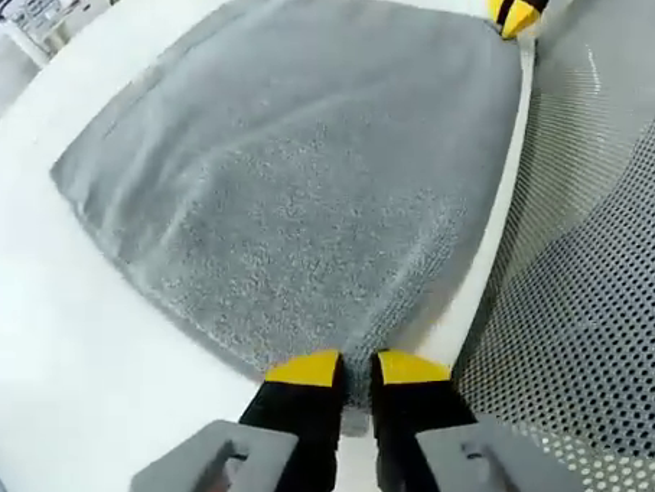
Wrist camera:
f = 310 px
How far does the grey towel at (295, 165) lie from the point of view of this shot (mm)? 170 millimeters
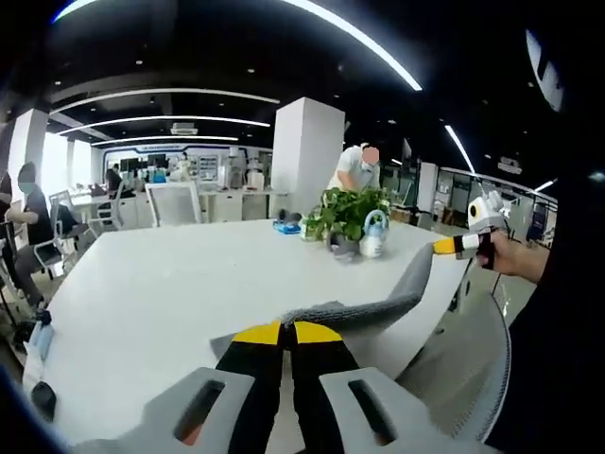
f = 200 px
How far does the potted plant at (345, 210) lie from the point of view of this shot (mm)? 850 millimeters
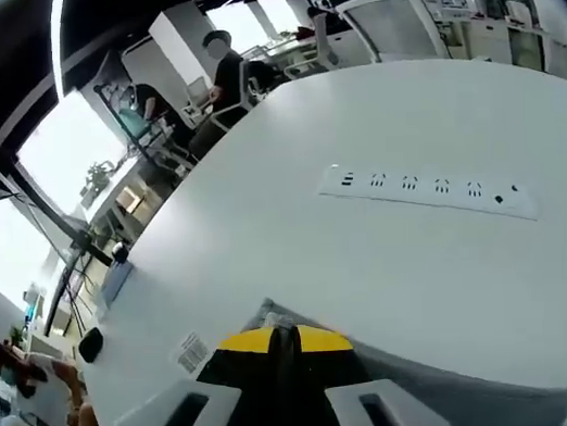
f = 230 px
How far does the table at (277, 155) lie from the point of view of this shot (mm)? 431 millimeters
